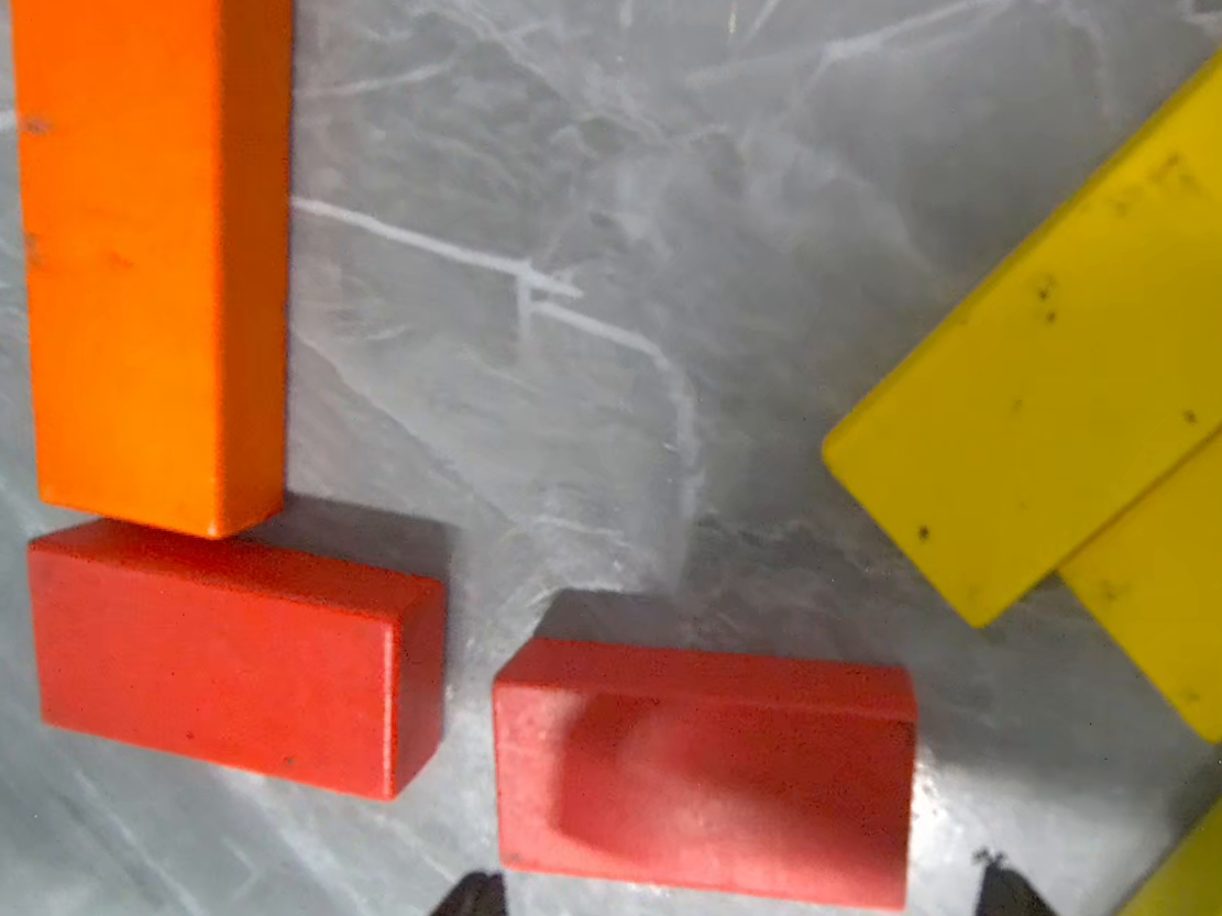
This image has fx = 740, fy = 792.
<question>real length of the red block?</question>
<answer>Roughly 6.2 cm.</answer>
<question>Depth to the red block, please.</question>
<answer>Roughly 11.0 cm.</answer>
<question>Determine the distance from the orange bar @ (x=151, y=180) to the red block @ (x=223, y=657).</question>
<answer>Roughly 6.2 cm.</answer>
